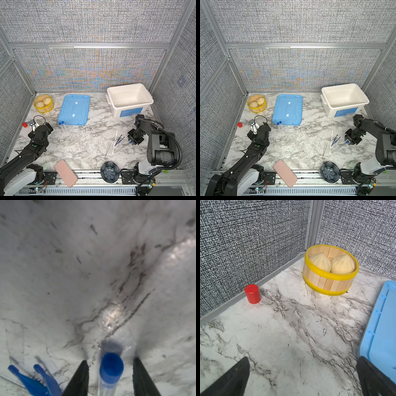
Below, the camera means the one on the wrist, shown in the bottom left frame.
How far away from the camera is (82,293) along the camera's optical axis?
66mm

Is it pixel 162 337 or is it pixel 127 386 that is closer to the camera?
pixel 162 337

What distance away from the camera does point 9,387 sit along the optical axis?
15.7cm

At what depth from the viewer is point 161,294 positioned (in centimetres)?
6.0

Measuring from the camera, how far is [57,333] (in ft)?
0.29

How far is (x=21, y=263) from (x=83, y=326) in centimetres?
4.4

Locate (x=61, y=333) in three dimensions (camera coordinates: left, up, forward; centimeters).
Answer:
(2.3, -2.2, 8.8)

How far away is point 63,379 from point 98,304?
0.310 ft

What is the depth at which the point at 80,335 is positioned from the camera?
8.6cm

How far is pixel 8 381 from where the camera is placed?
147mm

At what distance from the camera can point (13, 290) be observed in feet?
0.24

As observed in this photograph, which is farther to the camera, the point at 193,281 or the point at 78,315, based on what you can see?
the point at 78,315

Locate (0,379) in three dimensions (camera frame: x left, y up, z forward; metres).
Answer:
(0.099, -0.079, 0.146)

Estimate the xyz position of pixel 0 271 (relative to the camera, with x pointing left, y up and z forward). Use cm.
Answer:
(4.6, 1.2, 6.6)

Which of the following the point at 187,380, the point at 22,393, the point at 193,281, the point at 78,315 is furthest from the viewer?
the point at 22,393

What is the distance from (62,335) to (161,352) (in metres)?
0.07

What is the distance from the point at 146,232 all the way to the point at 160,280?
0.02m

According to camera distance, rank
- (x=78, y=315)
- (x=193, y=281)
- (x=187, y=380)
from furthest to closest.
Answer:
(x=187, y=380), (x=78, y=315), (x=193, y=281)

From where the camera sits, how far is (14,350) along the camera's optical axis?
0.11 m

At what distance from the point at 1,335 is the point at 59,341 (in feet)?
0.14

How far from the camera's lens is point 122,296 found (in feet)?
0.21

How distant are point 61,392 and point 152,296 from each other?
0.462ft

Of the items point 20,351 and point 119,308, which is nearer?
point 119,308
